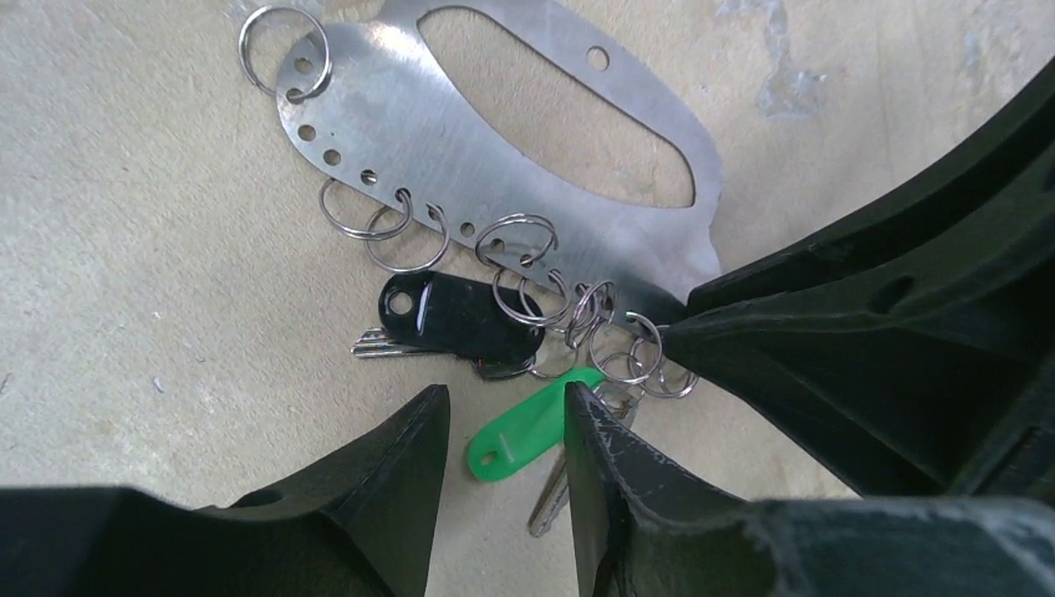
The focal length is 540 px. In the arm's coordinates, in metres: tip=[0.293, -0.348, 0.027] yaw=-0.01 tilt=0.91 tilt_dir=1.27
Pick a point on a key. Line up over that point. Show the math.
Key: at (621, 398)
Where the gripper would land: (494, 388)
Gap right in the image ≈ 0.044 m
Gap up in the image ≈ -0.006 m
Image right, in the arm's axes = (cos(yaw), sin(yaw)) = (cos(-0.01), sin(-0.01)) = (1.000, -0.010)
Image up, in the arm's axes = (-sin(yaw), cos(yaw)) = (0.010, 1.000)
Move = gap right × image right + gap up × image up = 0.044 × (1.000, -0.010) + (-0.006) × (0.010, 1.000) = (0.044, -0.006) m
Target = tip + move = (0.293, -0.348) + (0.044, -0.006) = (0.337, -0.354) m
Length of the move = √(0.044² + (-0.006)²) = 0.044 m
Lined up already (within 0.02 m)? 0.044 ≥ 0.02, so no
